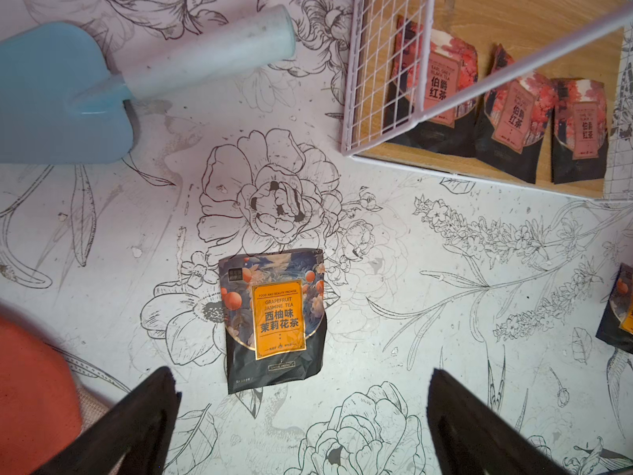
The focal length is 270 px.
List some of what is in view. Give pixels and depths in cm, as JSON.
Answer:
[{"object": "pale blue plastic scoop", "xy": [30, 98], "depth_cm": 13.8}]

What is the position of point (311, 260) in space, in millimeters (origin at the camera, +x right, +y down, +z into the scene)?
(-5, 16, 203)

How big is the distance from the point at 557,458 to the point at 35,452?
0.485 m

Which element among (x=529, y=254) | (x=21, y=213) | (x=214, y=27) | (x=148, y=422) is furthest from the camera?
(x=529, y=254)

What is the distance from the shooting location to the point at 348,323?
0.221m

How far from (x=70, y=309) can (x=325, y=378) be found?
0.182 metres

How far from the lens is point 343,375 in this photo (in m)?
0.223

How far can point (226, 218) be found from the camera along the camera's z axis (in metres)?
0.184

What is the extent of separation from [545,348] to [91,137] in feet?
1.443

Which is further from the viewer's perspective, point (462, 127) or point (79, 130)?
point (462, 127)

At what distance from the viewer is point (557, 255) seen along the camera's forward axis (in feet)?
0.967

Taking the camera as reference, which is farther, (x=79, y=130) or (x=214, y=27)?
(x=214, y=27)

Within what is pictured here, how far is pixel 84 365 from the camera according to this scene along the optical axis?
162 millimetres

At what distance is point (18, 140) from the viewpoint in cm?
13.7

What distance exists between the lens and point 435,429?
0.097 m

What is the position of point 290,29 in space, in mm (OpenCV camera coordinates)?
(-15, -112, 151)

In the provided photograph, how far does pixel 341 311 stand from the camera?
0.218 m

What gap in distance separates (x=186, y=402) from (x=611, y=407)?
1.590 feet
